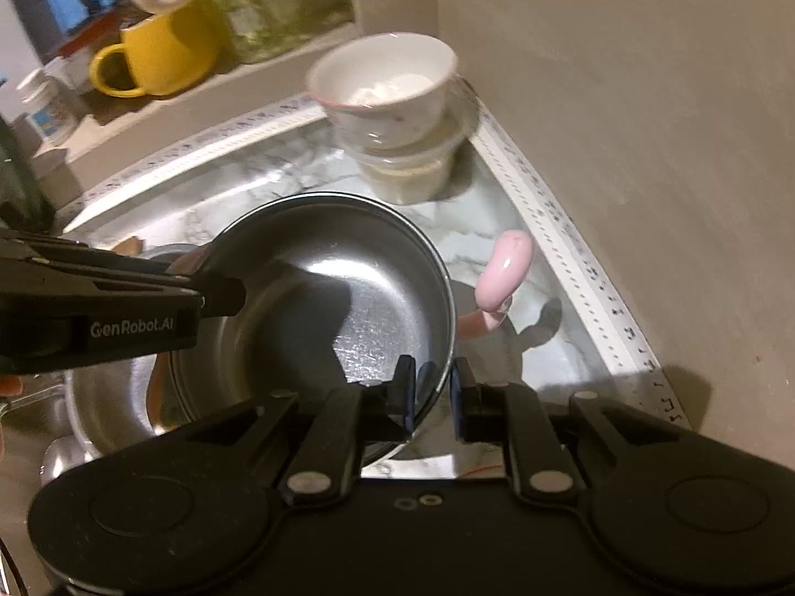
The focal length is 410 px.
> Someone wants to drag the steel bowl at column 347, row 287 to the pink handle at column 506, row 270. Do they drag it right or left in the picture?
A: right B: left
A
> With fingers that open to 30 mm, is the pink handle at column 506, row 270 too wide for the gripper to close around it?
A: No B: Yes
A
